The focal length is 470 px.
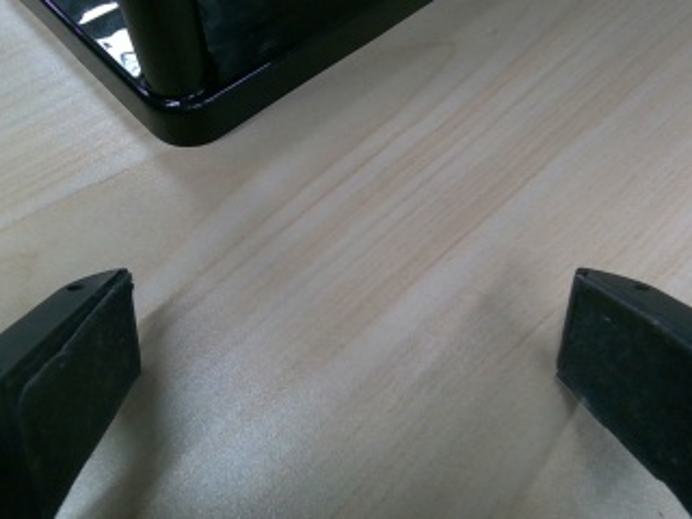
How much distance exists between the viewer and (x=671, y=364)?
0.228 ft

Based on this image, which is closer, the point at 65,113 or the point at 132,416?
the point at 132,416

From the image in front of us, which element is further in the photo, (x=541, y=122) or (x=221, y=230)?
(x=541, y=122)

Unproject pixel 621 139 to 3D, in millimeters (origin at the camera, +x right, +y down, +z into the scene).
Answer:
(75, -33, 135)

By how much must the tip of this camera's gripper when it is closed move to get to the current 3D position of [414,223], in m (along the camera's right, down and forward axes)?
(0.017, -0.016, 0.003)

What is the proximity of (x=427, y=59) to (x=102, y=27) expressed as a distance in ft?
0.308

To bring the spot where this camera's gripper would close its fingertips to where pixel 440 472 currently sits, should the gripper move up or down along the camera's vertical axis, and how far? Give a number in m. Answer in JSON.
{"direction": "down", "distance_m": 0.034}

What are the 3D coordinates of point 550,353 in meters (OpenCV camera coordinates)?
(0.044, 0.020, 0.105)

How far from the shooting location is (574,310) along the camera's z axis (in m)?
0.087

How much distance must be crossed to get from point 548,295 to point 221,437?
7.8 cm

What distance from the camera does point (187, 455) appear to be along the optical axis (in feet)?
0.292

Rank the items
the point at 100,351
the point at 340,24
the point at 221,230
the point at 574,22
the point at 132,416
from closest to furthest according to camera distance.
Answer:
the point at 100,351 < the point at 132,416 < the point at 221,230 < the point at 340,24 < the point at 574,22

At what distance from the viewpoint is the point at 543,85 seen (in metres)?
0.143

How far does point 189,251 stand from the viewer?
0.356ft

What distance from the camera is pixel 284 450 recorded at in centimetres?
9.1

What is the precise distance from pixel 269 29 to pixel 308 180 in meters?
0.046

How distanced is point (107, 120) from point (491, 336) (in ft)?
0.375

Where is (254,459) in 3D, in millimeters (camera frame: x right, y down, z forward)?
(-18, 39, 90)

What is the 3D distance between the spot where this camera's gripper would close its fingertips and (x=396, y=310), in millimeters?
15

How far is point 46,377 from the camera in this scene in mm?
57

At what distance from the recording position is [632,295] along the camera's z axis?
7.9 centimetres

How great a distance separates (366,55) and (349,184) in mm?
48

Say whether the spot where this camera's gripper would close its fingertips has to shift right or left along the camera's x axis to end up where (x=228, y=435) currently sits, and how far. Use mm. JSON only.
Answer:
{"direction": "left", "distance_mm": 23}

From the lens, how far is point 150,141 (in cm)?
12.2

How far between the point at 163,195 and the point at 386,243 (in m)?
0.057

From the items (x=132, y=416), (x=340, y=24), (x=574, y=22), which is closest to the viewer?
(x=132, y=416)

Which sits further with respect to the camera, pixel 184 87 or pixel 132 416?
pixel 184 87
